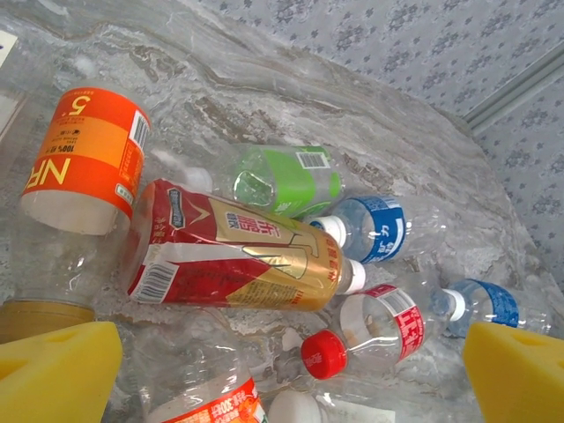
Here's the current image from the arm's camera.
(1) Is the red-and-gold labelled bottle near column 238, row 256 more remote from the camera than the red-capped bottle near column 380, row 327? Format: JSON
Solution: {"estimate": false}
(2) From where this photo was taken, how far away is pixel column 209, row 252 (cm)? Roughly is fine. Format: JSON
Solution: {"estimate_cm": 19}
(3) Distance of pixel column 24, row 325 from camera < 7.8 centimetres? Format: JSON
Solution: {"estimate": false}
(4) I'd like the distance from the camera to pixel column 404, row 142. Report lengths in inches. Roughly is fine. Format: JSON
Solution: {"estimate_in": 22}
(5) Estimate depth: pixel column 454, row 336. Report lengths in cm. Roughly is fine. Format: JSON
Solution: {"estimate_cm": 38}
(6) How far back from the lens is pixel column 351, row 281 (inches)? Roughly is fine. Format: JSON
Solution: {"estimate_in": 11}
